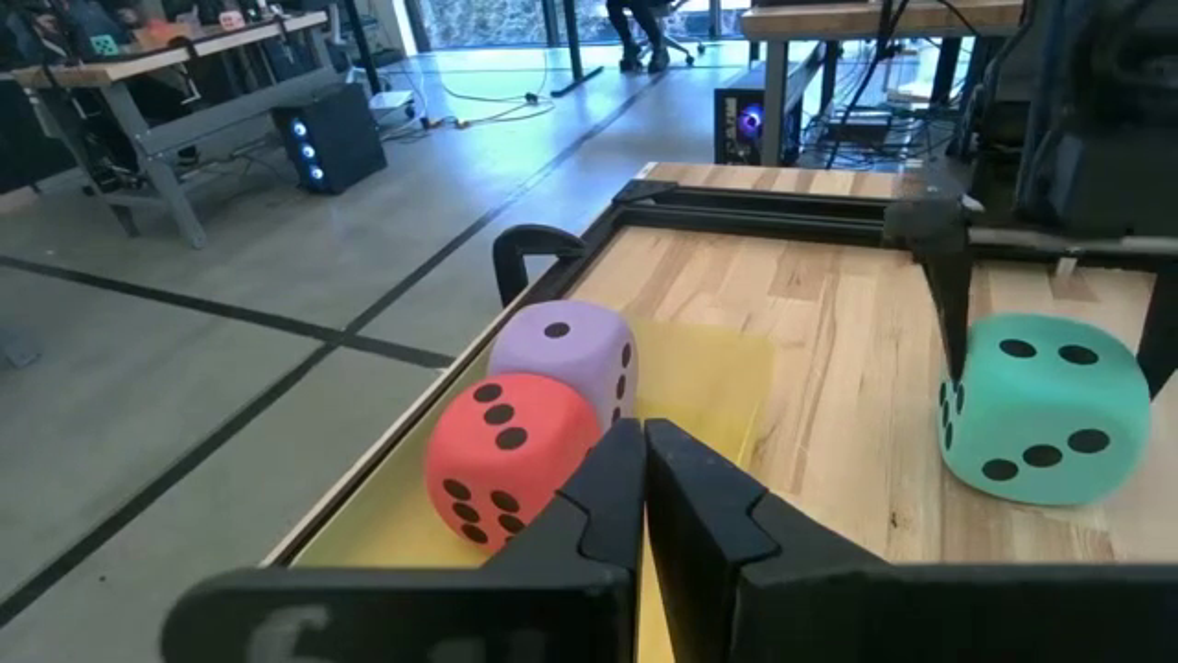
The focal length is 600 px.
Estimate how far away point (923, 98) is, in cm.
270.8
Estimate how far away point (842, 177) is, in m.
0.70
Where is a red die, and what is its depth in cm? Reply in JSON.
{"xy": [518, 431], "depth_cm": 31.3}
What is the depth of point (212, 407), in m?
1.94
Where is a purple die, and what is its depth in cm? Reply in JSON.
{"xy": [565, 339], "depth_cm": 37.8}
